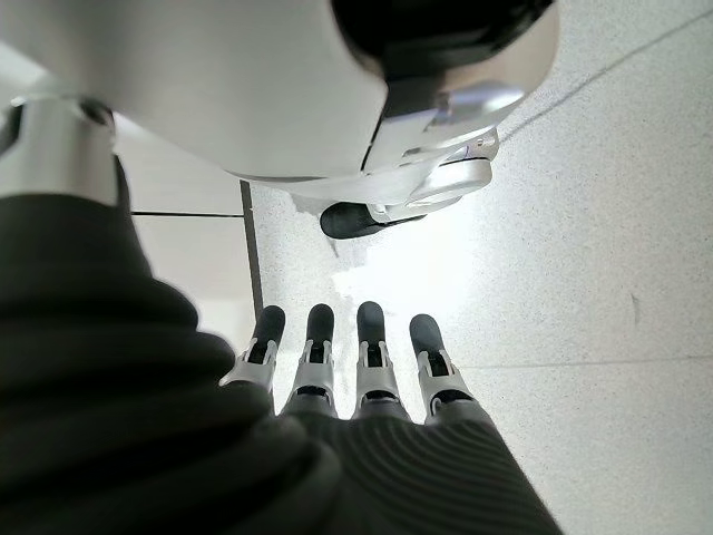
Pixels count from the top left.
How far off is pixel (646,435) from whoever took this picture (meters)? It's roughly 0.606 meters from the lens.
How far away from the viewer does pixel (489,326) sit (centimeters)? 61.5 centimeters or so.
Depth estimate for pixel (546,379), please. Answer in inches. It's about 24.2 inches away.
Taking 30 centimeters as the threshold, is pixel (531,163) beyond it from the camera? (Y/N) Y
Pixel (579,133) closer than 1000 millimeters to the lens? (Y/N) Y
